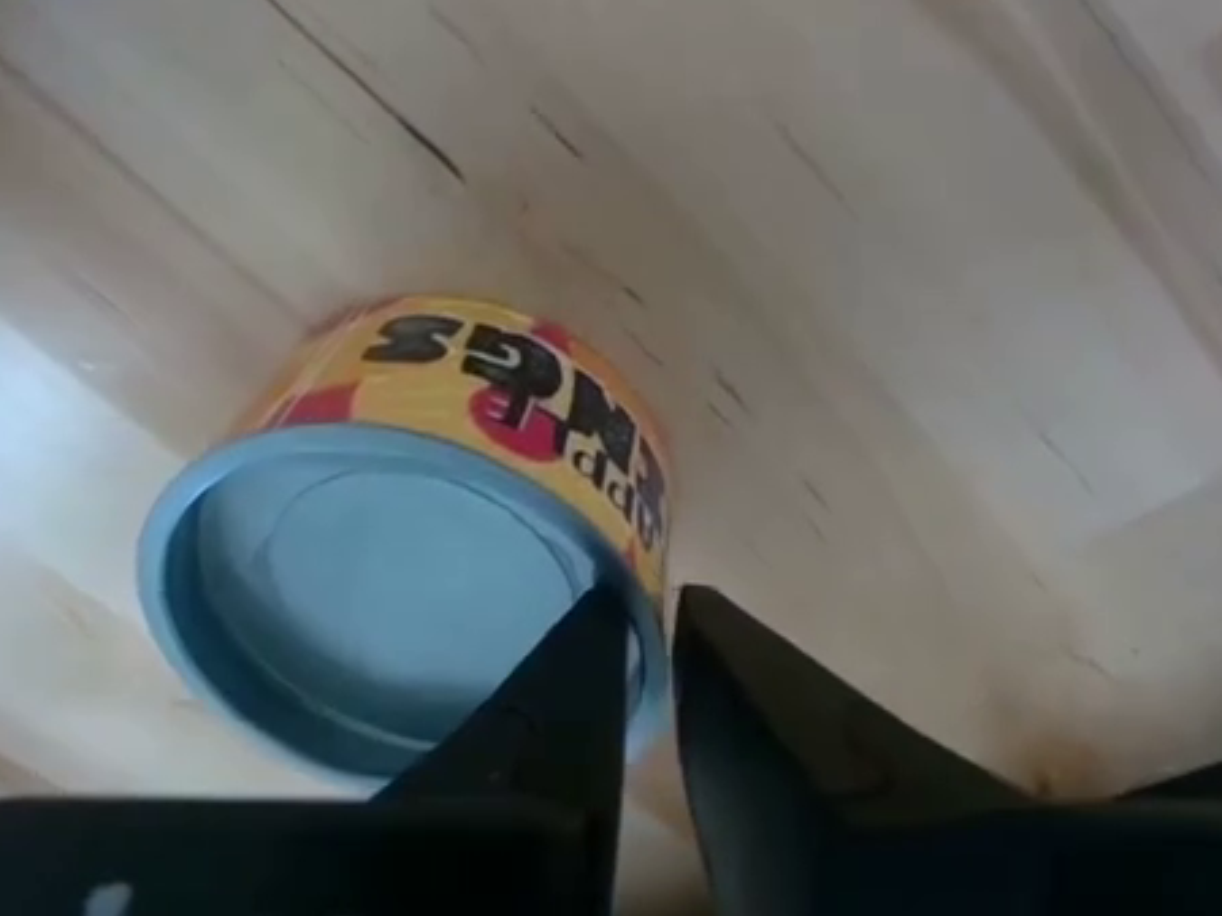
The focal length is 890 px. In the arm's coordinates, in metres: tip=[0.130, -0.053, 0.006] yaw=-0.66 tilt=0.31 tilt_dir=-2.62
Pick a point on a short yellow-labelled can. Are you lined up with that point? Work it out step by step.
Short yellow-labelled can: at (410, 570)
Spot straight below the gripper: (657, 510)
Gap right in the image ≈ -0.032 m
Gap up in the image ≈ 0.002 m
Image right, in the arm's axes = (cos(yaw), sin(yaw)) = (cos(-0.66), sin(-0.66)) = (0.790, -0.613)
Image up, in the arm's axes = (-sin(yaw), cos(yaw)) = (0.613, 0.790)
Move = gap right × image right + gap up × image up = -0.032 × (0.790, -0.613) + 0.002 × (0.613, 0.790) = (-0.024, 0.021) m
Goal = tip + move = (0.130, -0.053) + (-0.024, 0.021) = (0.106, -0.032) m
Length of the move = √((-0.024)² + 0.021²) = 0.032 m
Lined up (within 0.02 m)? 0.032 ≥ 0.02, so no
